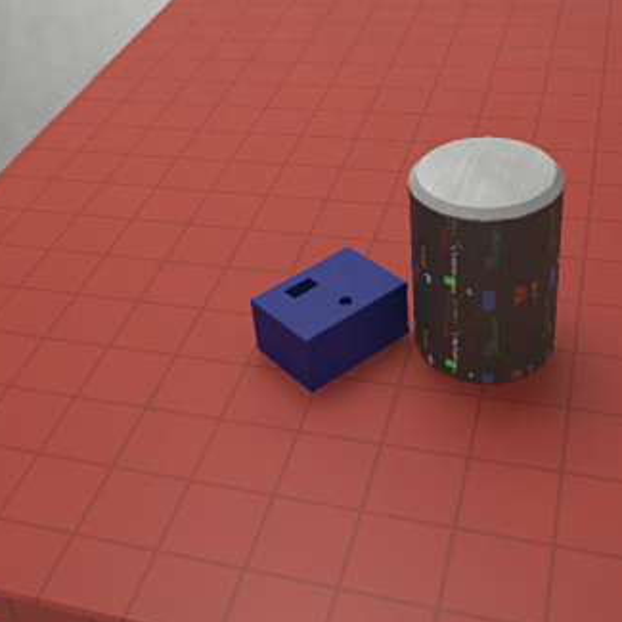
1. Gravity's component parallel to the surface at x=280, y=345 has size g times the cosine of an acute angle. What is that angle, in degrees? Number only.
0
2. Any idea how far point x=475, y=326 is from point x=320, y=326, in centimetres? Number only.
7.9
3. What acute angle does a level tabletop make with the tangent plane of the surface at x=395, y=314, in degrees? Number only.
90
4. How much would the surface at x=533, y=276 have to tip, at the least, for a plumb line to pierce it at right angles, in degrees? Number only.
90
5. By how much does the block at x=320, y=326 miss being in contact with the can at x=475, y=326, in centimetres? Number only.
0.4
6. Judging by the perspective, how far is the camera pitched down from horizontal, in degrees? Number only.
39
